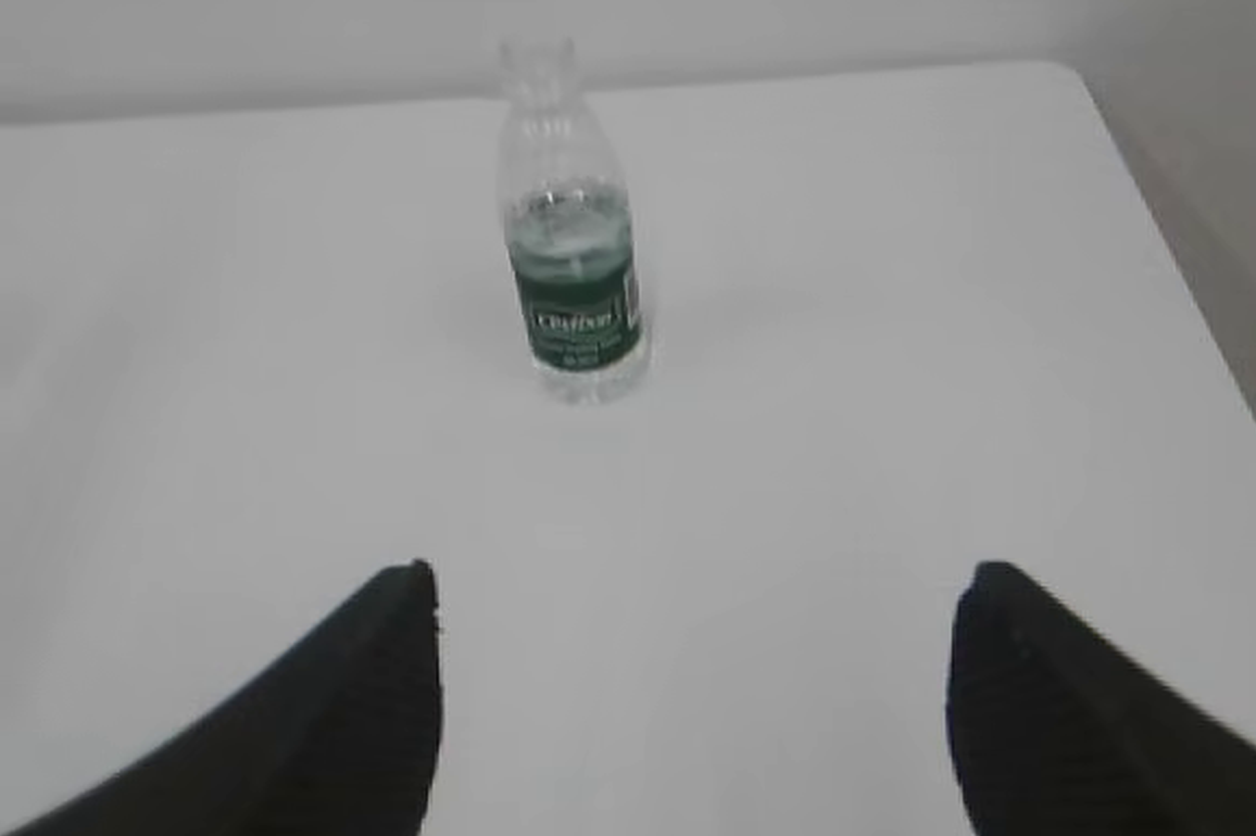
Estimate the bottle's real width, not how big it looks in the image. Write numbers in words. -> six centimetres
